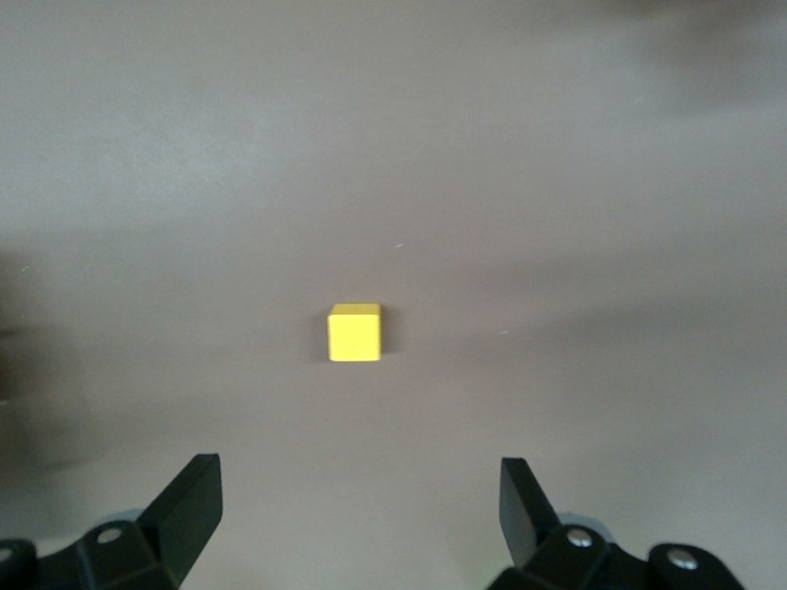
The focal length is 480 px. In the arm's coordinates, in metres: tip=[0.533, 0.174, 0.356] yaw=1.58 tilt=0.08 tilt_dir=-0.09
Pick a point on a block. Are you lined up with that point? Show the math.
Block: pixel (353, 322)
Spot straight below the gripper: (385, 286)
Error right in the picture: about -0.031 m
Error up in the picture: about -0.027 m
Picture right, in the arm's axes = (cos(yaw), sin(yaw)) = (cos(1.58), sin(1.58)) = (-0.009, 1.000)
Picture up, in the arm's axes = (-sin(yaw), cos(yaw)) = (-1.000, -0.009)
Move = error right * picture right + error up * picture up = -0.031 * (-0.009, 1.000) + (-0.027) * (-1.000, -0.009) = (0.027, -0.031) m
New position = tip + move = (0.533, 0.174) + (0.027, -0.031) = (0.560, 0.143) m
Length of the move = sqrt(0.027^2 + (-0.031)^2) = 0.041 m
Lined up (within 0.02 m)? 0.041 >= 0.02, so no
